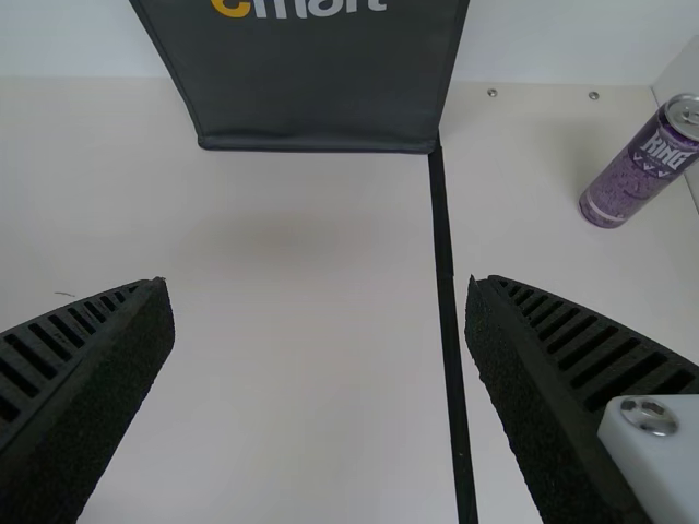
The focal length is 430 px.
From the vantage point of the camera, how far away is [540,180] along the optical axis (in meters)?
0.529

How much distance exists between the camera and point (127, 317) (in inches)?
3.63

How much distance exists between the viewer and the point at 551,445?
7.0cm

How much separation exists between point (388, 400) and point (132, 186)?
0.390 meters

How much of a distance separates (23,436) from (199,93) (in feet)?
1.537

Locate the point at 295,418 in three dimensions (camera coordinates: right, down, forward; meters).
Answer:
(-0.053, 0.150, 0.410)

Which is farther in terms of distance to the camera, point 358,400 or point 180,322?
point 180,322

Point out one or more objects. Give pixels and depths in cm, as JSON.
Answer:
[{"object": "purple can", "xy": [643, 164], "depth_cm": 40.7}]

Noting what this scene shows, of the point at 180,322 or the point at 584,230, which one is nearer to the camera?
the point at 180,322

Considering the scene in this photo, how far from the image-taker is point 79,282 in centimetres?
46.5

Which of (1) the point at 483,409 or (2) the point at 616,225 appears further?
(2) the point at 616,225

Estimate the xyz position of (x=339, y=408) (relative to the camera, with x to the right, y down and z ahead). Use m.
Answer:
(-0.011, 0.142, 0.414)

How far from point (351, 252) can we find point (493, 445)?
241mm

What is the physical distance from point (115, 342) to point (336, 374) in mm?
358

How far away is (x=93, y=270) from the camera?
18.54 inches

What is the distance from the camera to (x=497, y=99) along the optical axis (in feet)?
1.918

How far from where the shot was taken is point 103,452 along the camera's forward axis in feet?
0.262

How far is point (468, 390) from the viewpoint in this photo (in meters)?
0.422
